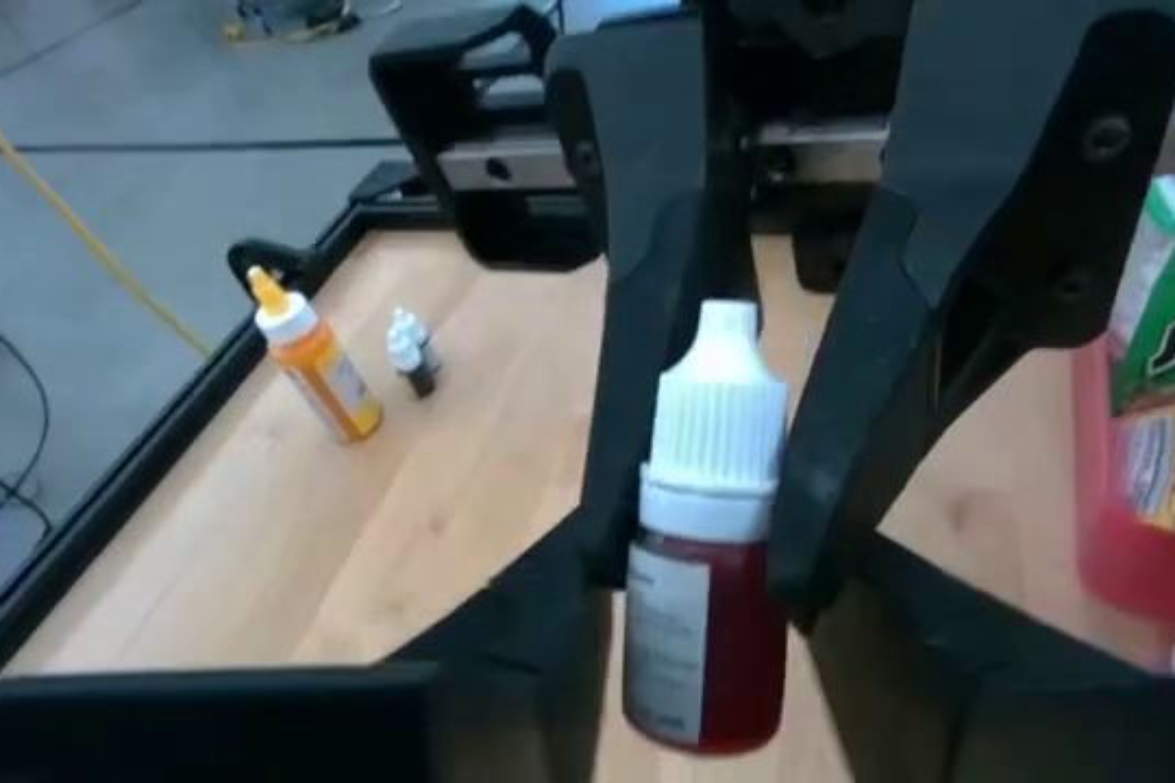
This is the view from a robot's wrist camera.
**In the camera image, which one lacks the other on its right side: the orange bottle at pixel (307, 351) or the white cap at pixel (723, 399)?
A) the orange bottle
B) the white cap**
B) the white cap

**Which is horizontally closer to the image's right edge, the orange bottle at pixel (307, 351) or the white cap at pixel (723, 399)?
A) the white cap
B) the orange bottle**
A) the white cap

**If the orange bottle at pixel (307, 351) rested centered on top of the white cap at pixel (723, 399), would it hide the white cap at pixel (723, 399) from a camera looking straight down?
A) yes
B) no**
A) yes

